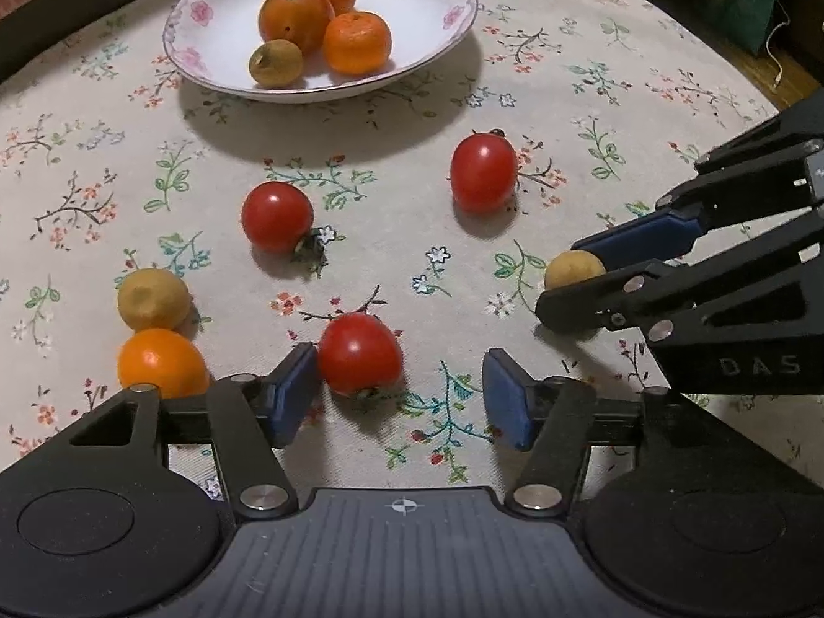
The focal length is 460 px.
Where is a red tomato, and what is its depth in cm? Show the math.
Position in the image: (360, 353)
Opposite edges: (349, 313), (368, 390)
Size in the image = √((368 − 349)² + (390 − 313)²) = 79 px
Actual size ≈ 2.5 cm
Distance = focal length × actual size / size in the image = 460 × 2.5 / 79 = 14.6 cm
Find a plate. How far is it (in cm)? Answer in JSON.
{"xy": [449, 20], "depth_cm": 23.3}
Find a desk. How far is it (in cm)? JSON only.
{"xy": [560, 39], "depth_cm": 26.2}
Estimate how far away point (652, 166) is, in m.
0.21
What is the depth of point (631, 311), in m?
0.12
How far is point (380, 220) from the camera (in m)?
0.19
